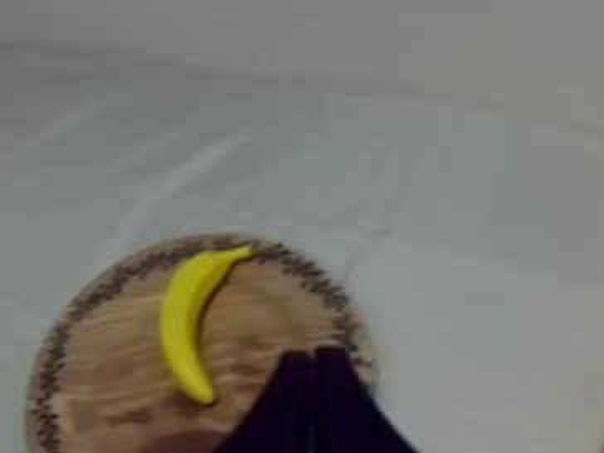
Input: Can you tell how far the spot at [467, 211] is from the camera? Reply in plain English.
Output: That's 57.6 centimeters.
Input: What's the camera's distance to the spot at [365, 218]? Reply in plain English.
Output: 59.3 centimeters, roughly.
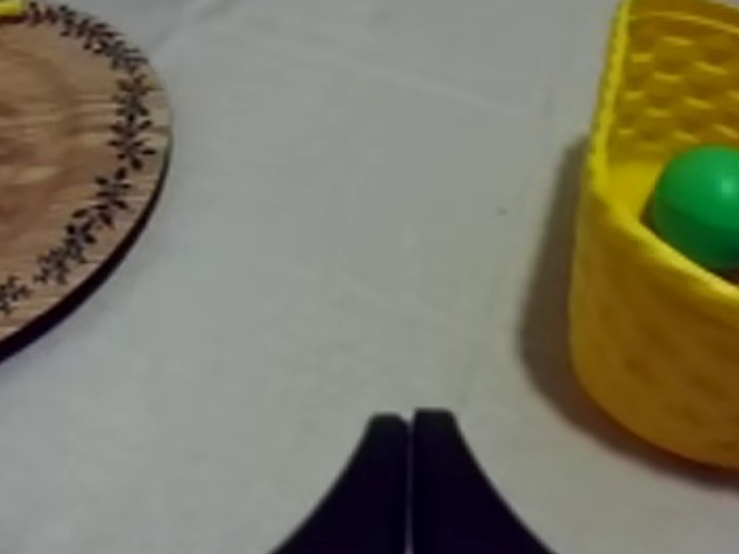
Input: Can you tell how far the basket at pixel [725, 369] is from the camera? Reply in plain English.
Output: That's 25.4 centimeters.
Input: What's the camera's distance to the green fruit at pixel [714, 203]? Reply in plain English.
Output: 35.1 centimeters, roughly.
